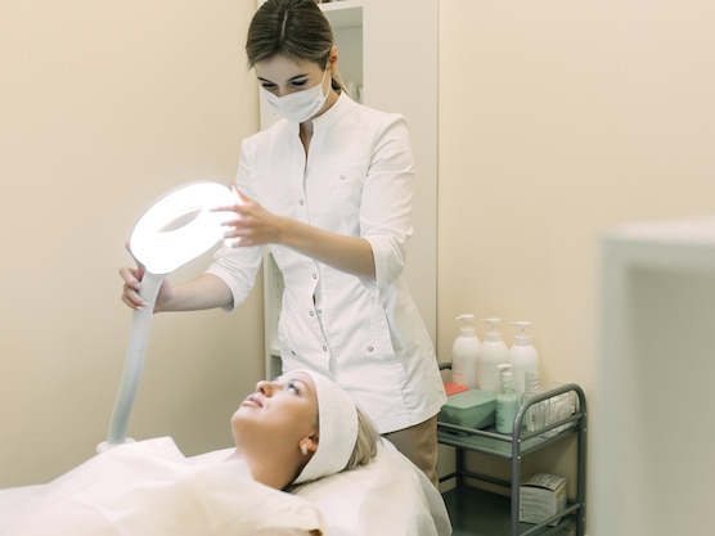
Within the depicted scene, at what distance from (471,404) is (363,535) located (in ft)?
3.22

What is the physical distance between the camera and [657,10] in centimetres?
232

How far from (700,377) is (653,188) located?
77.3 inches

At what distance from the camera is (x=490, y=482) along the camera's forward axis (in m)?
2.84

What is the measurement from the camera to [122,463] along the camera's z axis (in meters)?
1.55

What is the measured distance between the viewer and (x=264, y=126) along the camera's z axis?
8.96 ft

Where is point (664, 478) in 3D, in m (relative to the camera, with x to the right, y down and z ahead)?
(0.19, 0.13, 0.51)

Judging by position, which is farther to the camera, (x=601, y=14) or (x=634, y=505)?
(x=601, y=14)

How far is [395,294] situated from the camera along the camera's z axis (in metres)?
1.94

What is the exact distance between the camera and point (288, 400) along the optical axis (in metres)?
1.71

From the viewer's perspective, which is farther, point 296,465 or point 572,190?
point 572,190

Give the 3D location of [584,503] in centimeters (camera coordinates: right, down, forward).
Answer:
(72, 74, 259)

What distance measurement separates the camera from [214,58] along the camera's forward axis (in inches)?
103

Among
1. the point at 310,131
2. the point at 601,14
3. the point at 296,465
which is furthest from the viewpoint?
the point at 601,14

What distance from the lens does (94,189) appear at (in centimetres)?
229

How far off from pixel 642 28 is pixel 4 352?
195 centimetres

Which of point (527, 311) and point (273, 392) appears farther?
point (527, 311)

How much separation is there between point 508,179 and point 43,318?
1467mm

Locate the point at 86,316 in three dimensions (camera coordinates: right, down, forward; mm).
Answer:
(-744, 134, 2281)

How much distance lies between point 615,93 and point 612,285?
215cm

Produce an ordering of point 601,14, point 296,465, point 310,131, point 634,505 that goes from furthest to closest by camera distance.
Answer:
point 601,14 > point 310,131 > point 296,465 > point 634,505

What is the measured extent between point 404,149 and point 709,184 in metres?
0.93

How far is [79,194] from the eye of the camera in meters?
2.25
